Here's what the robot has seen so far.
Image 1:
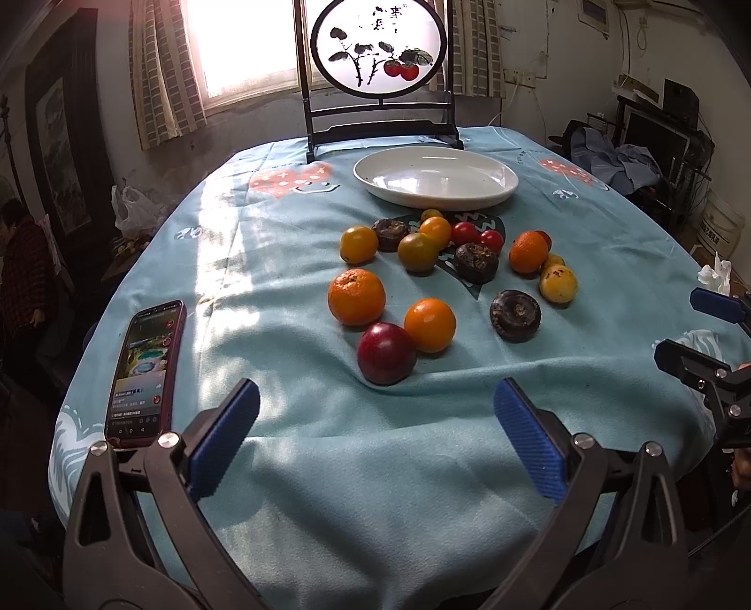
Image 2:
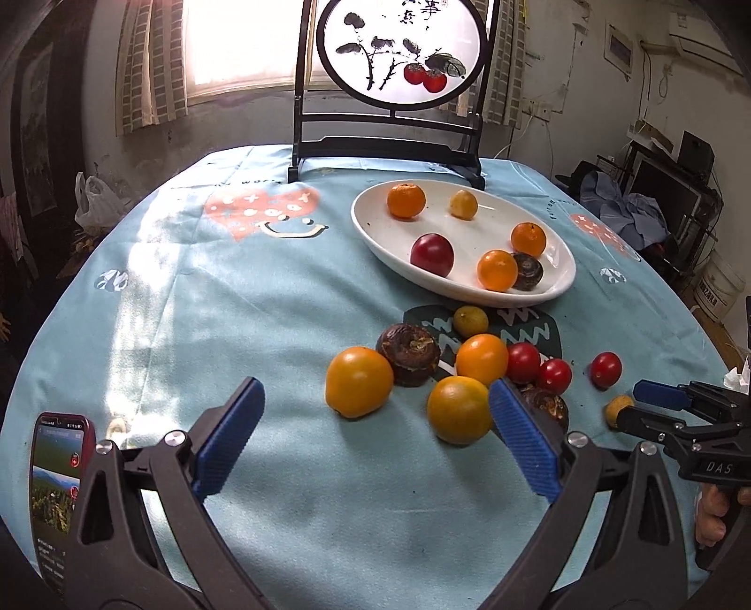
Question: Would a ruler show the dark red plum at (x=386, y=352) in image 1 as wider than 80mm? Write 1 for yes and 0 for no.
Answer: 0

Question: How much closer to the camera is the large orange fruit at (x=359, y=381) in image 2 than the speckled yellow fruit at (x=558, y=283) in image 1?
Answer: 71mm

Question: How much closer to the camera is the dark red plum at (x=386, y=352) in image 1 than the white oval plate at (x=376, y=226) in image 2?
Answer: 141mm

